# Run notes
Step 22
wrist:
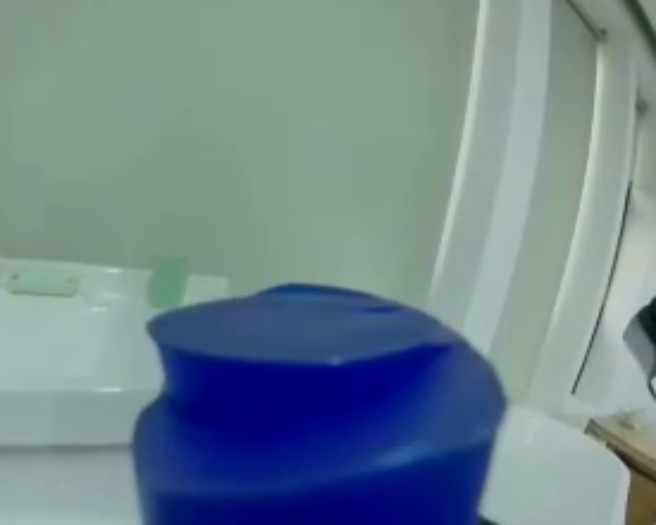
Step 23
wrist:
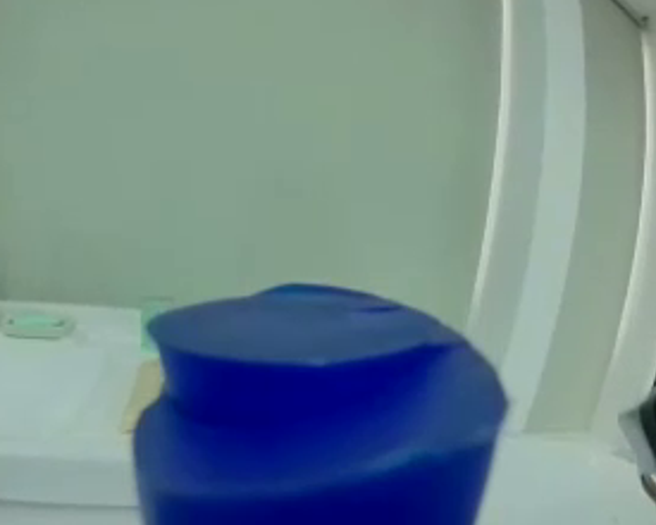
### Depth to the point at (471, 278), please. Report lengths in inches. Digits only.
46.4

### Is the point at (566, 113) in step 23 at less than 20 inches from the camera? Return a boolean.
false

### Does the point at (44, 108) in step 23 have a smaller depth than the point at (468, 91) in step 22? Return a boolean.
true

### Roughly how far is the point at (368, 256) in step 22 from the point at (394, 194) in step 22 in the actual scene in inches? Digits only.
8.6

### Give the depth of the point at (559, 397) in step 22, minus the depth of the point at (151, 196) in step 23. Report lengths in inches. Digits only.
40.5

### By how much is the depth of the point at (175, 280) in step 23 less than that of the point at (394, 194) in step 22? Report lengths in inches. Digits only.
14.3

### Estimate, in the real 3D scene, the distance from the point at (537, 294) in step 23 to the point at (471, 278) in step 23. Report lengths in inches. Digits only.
8.5

